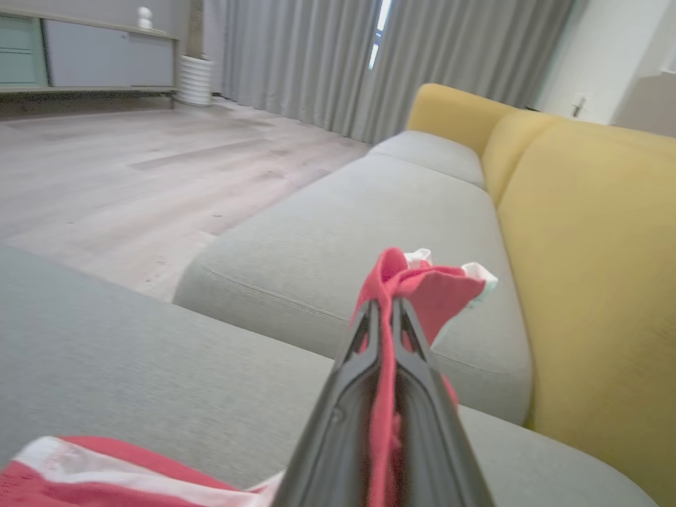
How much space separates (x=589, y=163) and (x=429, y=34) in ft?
9.661

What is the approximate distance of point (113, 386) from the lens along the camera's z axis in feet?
0.899

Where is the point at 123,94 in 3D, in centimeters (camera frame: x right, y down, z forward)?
(-163.1, -121.1, 291.6)

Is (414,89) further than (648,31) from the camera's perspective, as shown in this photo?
Yes

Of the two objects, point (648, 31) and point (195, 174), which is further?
point (195, 174)

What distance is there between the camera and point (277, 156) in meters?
2.341

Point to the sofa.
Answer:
(634, 282)

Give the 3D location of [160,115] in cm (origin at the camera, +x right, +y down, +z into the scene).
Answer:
(-122.9, -96.3, 264.6)

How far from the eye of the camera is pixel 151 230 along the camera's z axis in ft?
4.098

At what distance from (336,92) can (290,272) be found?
3327 mm

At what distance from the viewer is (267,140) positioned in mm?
2683

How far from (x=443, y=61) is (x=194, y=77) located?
2079 millimetres

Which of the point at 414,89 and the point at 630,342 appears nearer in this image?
the point at 630,342

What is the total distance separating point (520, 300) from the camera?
670 millimetres

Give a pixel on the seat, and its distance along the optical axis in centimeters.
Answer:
[71, 338], 31.2 centimeters

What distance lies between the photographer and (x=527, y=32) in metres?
2.780

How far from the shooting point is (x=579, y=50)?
2071mm

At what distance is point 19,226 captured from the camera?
1.123 metres

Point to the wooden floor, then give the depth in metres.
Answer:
[106, 169], 1.610 metres

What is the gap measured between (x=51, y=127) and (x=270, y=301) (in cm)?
210.5

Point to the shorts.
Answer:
(422, 282)
